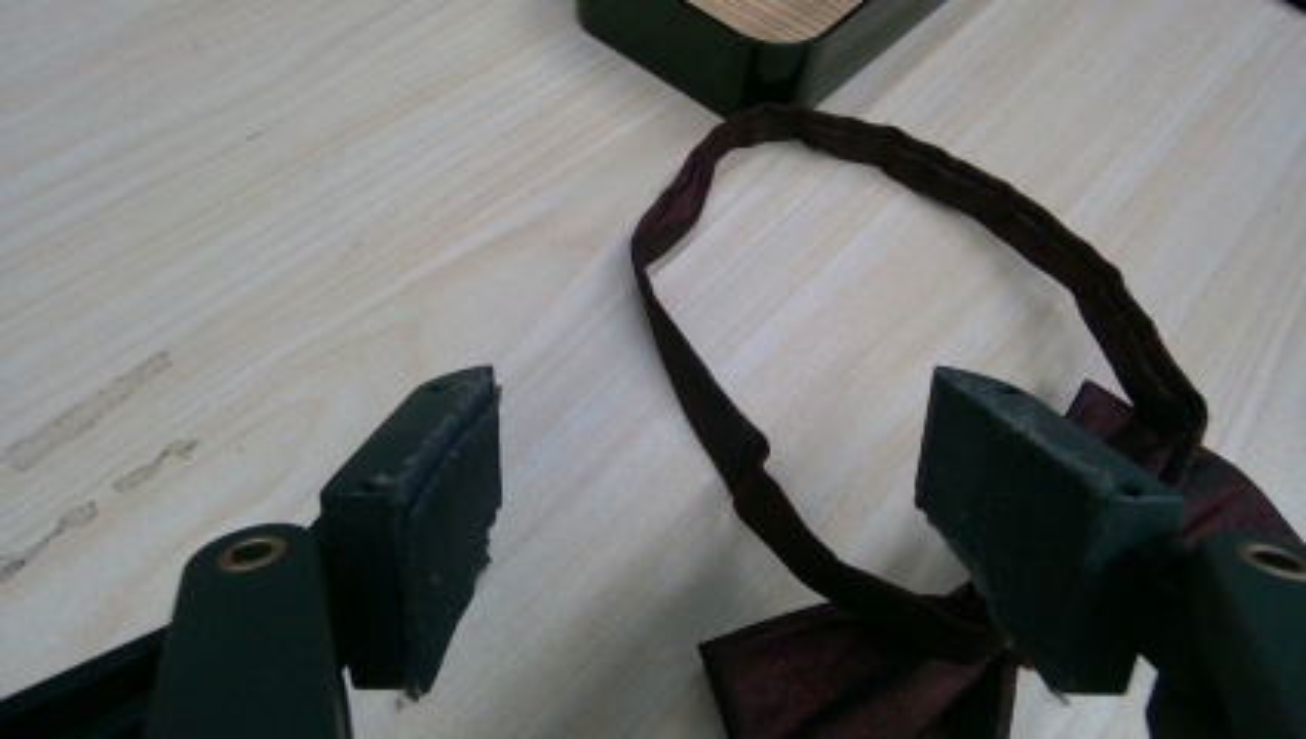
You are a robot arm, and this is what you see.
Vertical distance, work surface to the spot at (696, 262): 0.0 cm
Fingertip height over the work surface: 4.4 cm
